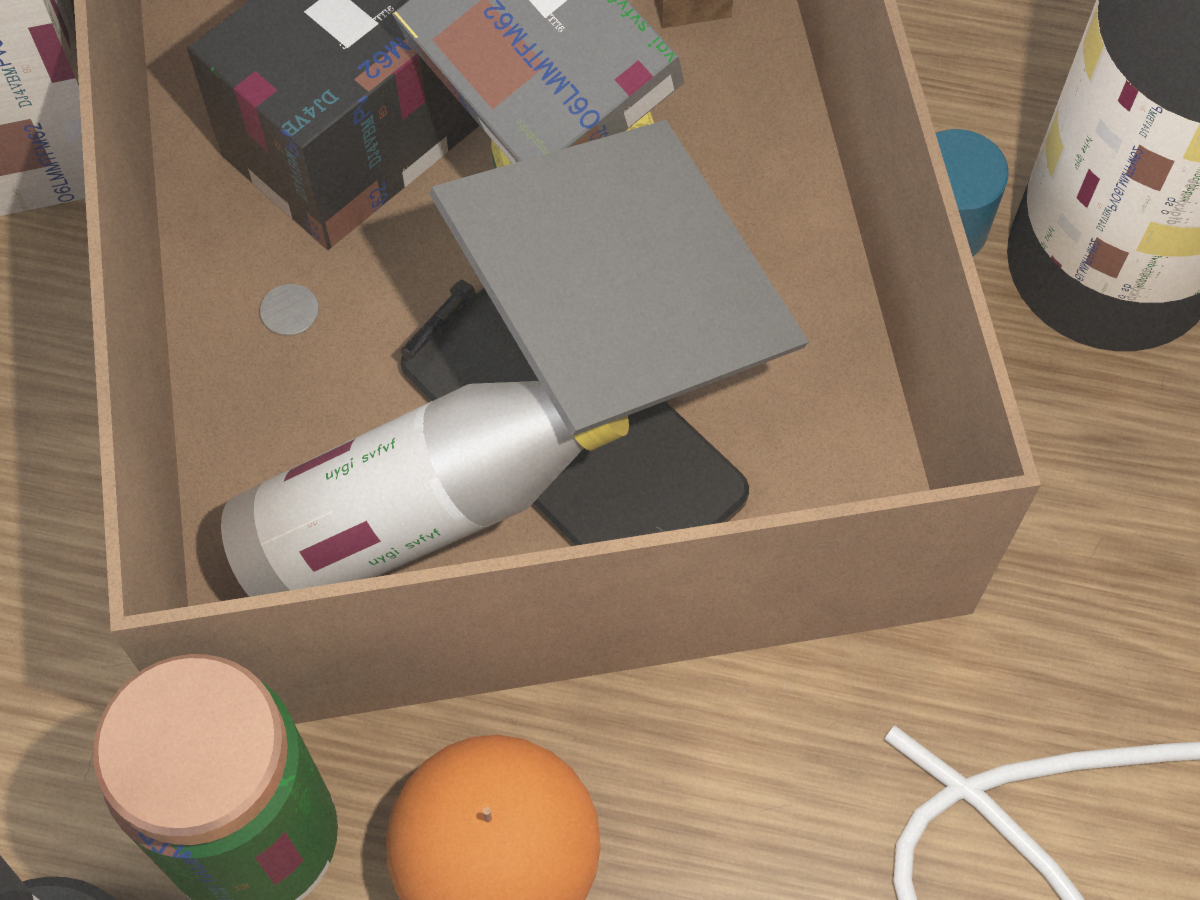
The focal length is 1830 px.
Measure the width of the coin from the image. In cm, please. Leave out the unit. 2.4
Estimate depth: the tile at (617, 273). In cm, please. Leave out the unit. 64.5
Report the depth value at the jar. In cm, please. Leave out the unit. 55.0
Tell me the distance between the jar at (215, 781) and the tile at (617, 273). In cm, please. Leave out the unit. 22.4
